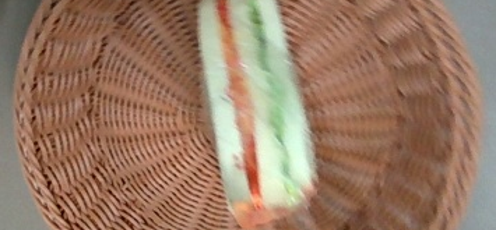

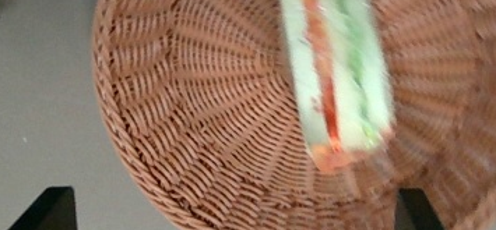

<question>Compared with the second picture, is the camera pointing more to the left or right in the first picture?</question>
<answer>right</answer>
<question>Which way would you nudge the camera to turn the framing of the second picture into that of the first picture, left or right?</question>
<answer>right</answer>
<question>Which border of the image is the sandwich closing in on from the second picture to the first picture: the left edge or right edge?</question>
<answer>left edge</answer>
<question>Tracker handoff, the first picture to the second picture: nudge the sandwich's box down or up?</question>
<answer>up</answer>
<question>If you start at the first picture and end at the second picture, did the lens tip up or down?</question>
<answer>down</answer>
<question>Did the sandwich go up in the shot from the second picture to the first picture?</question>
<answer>no</answer>
